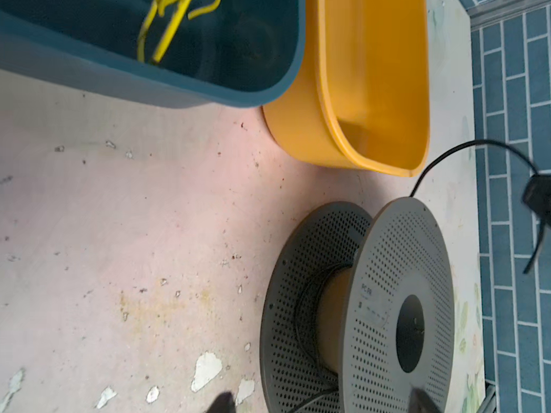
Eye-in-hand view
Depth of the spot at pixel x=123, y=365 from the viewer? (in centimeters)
18.4 cm or so.
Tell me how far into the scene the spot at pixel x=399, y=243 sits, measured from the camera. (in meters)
0.255 m from the camera.
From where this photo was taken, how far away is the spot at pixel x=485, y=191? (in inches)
Approximately 27.8 in.
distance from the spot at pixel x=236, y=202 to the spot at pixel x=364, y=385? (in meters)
Estimated: 0.133 m.
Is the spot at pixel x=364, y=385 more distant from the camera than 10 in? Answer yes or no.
no
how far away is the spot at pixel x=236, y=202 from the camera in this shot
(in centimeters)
Roughly 23.5 cm.
